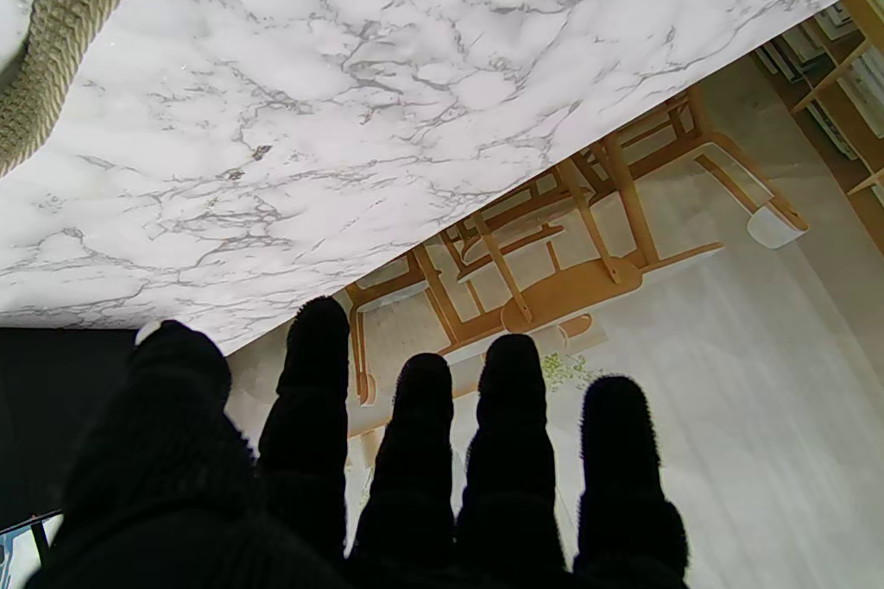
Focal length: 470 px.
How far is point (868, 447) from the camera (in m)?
0.47
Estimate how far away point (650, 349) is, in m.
0.56
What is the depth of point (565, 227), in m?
0.62
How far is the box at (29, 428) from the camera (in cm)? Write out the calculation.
True size ~ 14.8 cm
Endpoints: (10, 329), (47, 517)
Apparent size = sqrt((47 - 10)**2 + (517 - 329)**2) = 192 px
Depth = focal length * true size / apparent size = 470 * 14.8 / 192 = 36.2 cm
